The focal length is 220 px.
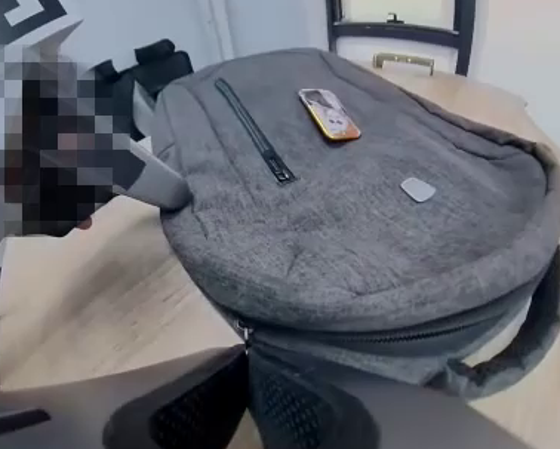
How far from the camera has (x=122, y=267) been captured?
6.14 inches

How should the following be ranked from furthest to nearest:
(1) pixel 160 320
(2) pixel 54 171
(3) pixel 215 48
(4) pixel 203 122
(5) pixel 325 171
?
(3) pixel 215 48, (4) pixel 203 122, (5) pixel 325 171, (1) pixel 160 320, (2) pixel 54 171

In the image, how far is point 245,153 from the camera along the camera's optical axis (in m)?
0.184

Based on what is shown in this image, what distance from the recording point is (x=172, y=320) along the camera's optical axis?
0.123 metres

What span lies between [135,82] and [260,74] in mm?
1640

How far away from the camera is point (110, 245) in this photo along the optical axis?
177 mm

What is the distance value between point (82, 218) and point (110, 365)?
103 millimetres

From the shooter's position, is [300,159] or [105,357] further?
[300,159]

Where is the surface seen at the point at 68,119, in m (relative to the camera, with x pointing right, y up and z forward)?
(-0.098, 0.053, 0.074)

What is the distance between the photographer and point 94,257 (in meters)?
0.167

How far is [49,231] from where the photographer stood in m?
0.111

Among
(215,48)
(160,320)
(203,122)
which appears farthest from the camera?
(215,48)

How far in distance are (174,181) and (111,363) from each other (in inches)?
4.89

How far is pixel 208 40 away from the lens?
57.48 inches

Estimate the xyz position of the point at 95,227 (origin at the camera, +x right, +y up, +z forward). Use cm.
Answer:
(-20.3, -0.1, 19.9)

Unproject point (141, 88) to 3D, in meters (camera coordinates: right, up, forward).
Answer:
(-0.961, 1.005, 1.295)

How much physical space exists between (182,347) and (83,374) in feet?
0.251

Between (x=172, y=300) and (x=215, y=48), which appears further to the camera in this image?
(x=215, y=48)

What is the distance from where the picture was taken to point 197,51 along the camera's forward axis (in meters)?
1.568

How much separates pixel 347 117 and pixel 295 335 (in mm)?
198

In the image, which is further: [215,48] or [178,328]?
[215,48]

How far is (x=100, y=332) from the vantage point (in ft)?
0.378

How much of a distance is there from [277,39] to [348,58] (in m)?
0.519
